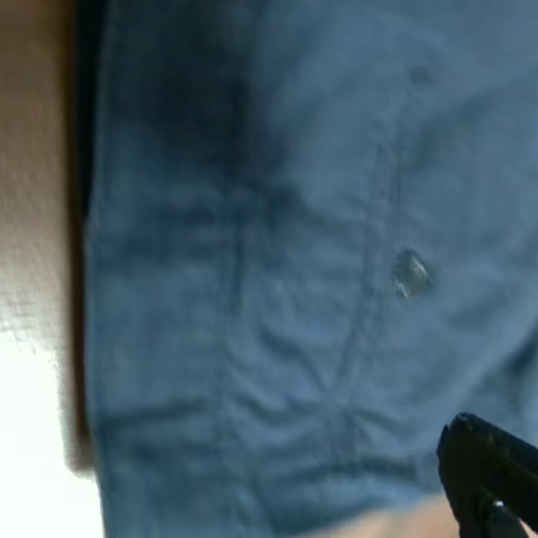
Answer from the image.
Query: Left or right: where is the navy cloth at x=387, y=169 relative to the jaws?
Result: right
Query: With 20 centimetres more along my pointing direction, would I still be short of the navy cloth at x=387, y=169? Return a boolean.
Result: False
